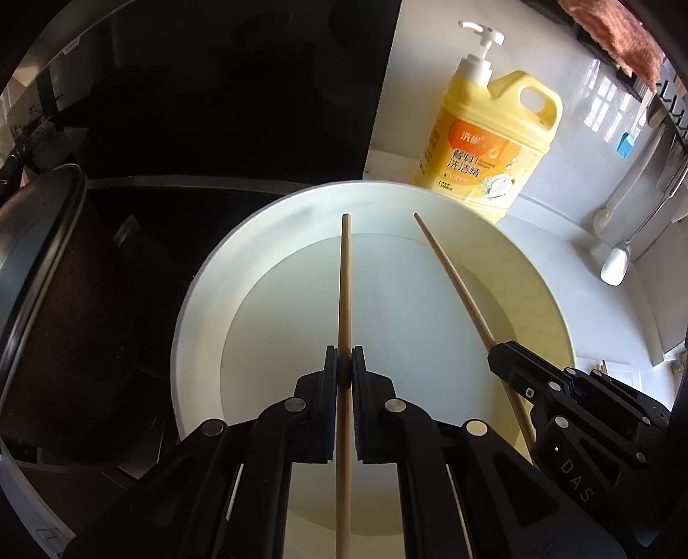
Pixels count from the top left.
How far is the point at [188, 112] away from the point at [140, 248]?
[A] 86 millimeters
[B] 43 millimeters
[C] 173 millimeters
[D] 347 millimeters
C
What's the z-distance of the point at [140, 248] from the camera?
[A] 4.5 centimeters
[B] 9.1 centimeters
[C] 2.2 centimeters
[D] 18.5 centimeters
D
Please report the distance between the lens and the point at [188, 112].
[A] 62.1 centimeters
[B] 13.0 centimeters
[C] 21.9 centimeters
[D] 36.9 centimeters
C
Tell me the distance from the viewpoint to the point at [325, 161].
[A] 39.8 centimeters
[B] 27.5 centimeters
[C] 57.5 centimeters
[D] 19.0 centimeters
B
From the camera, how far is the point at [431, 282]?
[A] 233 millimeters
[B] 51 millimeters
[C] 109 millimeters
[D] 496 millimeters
A
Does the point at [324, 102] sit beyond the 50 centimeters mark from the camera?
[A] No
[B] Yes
A
